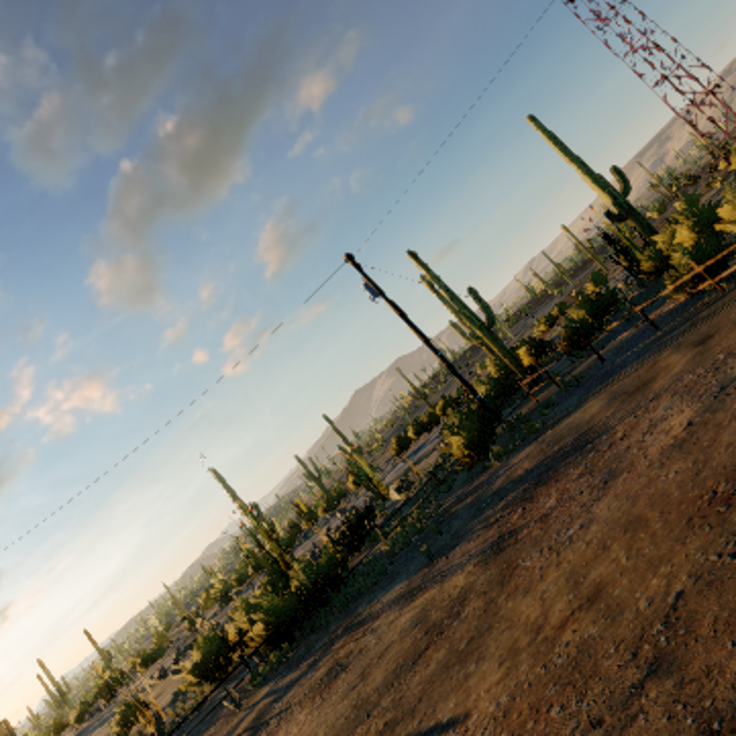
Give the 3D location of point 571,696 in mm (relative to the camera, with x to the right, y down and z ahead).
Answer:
(1743, 2778, 5945)

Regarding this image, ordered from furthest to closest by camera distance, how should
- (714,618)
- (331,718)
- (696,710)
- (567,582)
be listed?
(331,718), (567,582), (714,618), (696,710)

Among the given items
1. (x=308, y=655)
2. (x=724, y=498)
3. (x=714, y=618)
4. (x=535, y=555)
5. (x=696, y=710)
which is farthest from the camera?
(x=308, y=655)

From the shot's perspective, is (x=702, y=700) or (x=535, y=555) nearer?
(x=702, y=700)

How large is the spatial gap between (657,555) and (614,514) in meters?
1.85

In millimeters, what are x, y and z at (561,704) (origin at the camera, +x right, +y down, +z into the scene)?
(1654, 2846, 5945)

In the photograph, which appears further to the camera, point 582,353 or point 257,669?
point 582,353

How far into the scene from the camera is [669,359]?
1481 centimetres

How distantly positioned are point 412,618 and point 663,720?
7.93m

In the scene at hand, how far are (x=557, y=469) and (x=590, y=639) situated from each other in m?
7.46

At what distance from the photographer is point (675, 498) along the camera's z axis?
771 cm

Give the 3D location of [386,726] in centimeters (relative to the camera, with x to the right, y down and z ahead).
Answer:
(23, 452, 881)

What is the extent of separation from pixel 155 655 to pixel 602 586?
218ft

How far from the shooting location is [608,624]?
6.52 metres

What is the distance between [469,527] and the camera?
49.9ft

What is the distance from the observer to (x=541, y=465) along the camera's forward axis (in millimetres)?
15136

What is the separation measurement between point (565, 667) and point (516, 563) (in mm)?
3989

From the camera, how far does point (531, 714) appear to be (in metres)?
6.21

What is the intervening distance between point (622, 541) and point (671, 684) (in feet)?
9.65

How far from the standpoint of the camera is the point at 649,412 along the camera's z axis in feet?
39.5

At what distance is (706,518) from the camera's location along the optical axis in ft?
22.3

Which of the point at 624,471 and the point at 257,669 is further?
the point at 257,669

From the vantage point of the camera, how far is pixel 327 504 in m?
75.6
